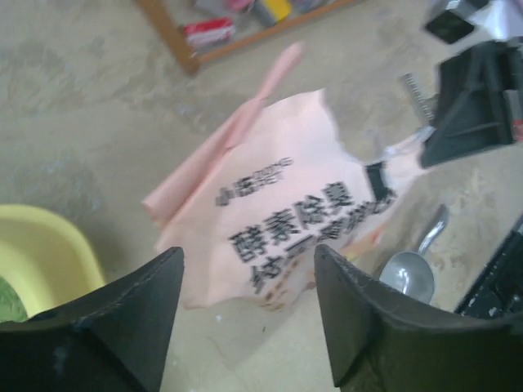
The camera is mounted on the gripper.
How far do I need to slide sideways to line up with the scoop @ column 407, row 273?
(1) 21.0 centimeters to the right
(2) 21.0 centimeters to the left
(1)
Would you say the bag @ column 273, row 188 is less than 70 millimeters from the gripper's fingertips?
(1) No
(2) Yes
(1)
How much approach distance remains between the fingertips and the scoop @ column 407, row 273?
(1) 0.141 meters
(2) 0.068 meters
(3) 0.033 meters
(1)
